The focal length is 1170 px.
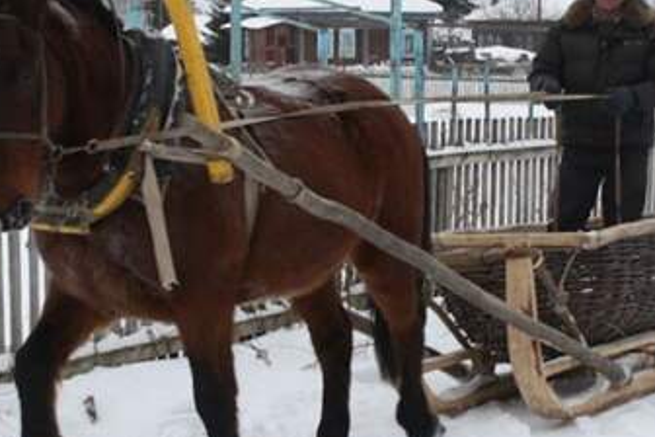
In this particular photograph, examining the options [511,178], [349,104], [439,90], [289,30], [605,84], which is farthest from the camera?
[289,30]

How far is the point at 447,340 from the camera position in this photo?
7377 millimetres

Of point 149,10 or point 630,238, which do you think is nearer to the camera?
point 630,238

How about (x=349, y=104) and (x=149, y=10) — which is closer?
(x=349, y=104)

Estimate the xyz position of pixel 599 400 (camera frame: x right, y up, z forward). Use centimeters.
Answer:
(117, -78, 506)

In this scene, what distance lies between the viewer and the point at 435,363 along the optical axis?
548 centimetres

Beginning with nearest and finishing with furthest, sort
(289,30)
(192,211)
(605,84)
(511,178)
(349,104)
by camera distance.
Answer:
1. (192,211)
2. (349,104)
3. (605,84)
4. (511,178)
5. (289,30)

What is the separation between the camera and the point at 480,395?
214 inches

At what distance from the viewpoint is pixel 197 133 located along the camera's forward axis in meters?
3.62

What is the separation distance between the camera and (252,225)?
4023 millimetres

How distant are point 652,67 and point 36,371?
11.5ft

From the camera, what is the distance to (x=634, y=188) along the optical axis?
6.07m

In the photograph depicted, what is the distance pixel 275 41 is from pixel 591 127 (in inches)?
1461

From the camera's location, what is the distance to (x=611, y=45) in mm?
5943

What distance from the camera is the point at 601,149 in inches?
240

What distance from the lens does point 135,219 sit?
364 centimetres

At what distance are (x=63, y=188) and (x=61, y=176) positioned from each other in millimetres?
38

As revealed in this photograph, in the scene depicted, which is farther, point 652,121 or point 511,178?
point 511,178

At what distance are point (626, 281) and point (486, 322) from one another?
67 centimetres

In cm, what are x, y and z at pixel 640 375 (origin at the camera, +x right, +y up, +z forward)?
(144, -72, 541)

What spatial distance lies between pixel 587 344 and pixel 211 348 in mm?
2330

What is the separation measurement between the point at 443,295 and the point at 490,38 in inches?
2828

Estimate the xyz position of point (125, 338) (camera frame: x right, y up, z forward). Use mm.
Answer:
(-1074, -638, 6249)
